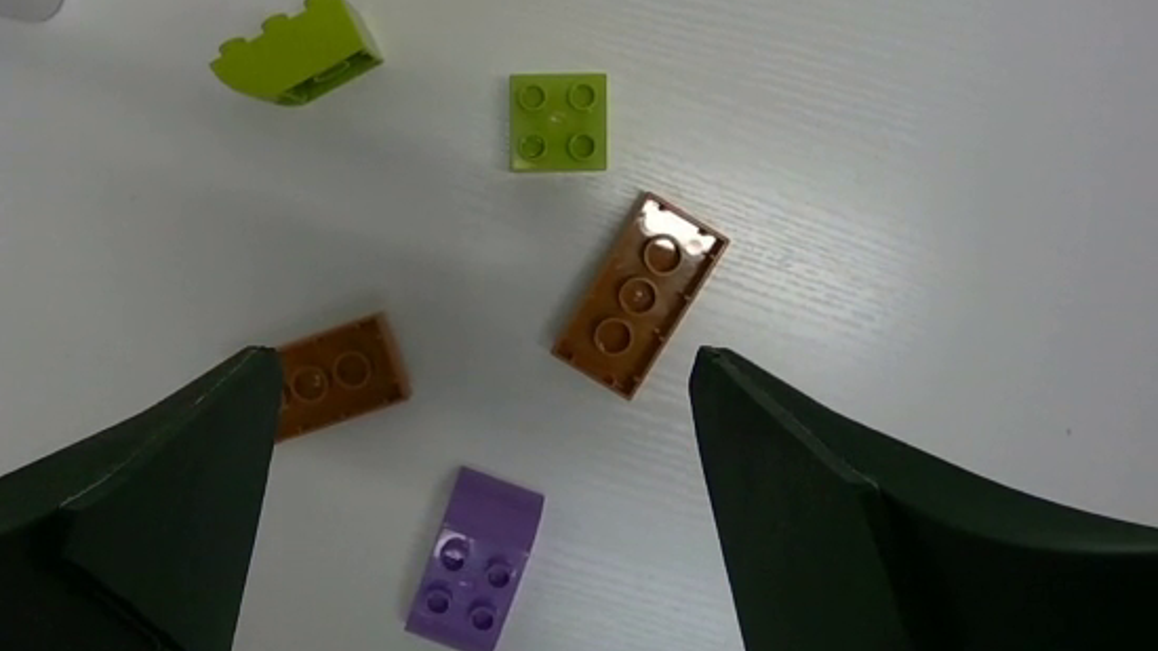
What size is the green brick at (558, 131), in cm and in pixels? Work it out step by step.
Actual size ≈ 3.1 cm
Edge pixels: (558, 74), (558, 171)
Apparent size = 171 - 74 = 97 px
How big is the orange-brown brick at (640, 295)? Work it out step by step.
Actual size ≈ 6.3 cm
Edge pixels: (592, 378), (688, 214)
Apparent size = sqrt((688 - 592)^2 + (378 - 214)^2) = 190 px
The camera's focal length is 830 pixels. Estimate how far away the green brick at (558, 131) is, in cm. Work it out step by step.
Depth = focal length * actual size / apparent size = 830 * 3.1 / 97 = 26.5 cm
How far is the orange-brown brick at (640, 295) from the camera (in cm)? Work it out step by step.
Depth = focal length * actual size / apparent size = 830 * 6.3 / 190 = 27.5 cm
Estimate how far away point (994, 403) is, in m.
0.281
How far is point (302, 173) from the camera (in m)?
0.292
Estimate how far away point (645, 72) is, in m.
0.282
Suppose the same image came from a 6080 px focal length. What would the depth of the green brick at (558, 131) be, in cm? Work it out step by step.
Depth = focal length * actual size / apparent size = 6080 * 3.1 / 97 = 194.3 cm
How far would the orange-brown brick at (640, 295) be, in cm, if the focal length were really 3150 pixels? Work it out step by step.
Depth = focal length * actual size / apparent size = 3150 * 6.3 / 190 = 104.4 cm
